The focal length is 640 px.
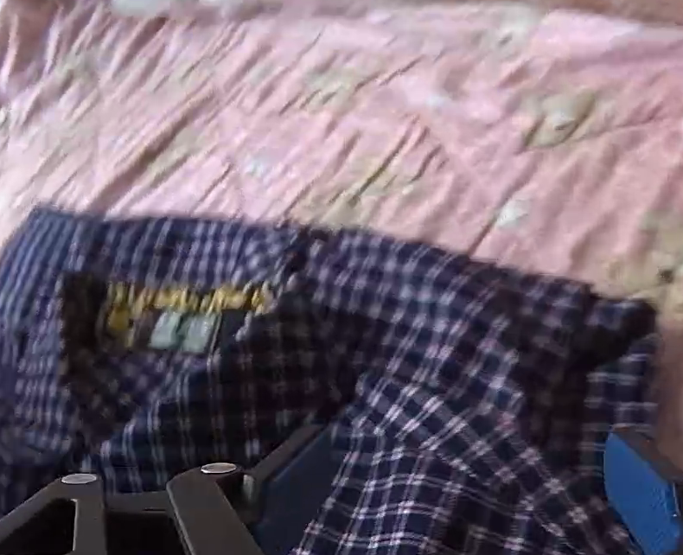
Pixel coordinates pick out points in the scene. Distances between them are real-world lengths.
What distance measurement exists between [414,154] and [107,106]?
0.327 metres

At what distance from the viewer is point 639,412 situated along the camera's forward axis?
212 mm

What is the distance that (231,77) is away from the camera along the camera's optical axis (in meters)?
0.501

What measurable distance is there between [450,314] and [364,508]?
0.280 feet

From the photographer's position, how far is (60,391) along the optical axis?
299 mm

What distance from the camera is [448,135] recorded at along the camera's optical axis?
373mm

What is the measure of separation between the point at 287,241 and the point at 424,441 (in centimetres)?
13.1

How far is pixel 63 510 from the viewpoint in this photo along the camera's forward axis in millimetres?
85

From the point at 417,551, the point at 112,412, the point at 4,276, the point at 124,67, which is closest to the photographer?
the point at 417,551

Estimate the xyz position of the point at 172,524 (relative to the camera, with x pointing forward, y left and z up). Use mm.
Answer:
(85, 25, -34)

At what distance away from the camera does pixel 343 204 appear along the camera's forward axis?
1.183 ft

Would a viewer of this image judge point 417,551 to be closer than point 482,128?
Yes

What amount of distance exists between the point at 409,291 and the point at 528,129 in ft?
0.472

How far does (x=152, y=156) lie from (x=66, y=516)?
1.375ft

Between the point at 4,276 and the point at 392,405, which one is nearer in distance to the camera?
the point at 392,405

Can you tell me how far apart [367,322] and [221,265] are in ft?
0.310

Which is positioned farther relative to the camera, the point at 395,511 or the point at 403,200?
the point at 403,200

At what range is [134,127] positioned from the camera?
510mm

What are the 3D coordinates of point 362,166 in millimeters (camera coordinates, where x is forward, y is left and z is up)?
(380, -12, 66)

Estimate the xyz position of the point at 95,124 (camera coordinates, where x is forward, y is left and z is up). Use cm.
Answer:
(54.1, 22.5, 13.6)

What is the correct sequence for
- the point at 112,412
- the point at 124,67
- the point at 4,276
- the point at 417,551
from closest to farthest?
the point at 417,551 < the point at 112,412 < the point at 4,276 < the point at 124,67

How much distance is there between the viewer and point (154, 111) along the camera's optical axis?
51.4 centimetres

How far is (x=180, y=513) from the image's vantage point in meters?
0.084
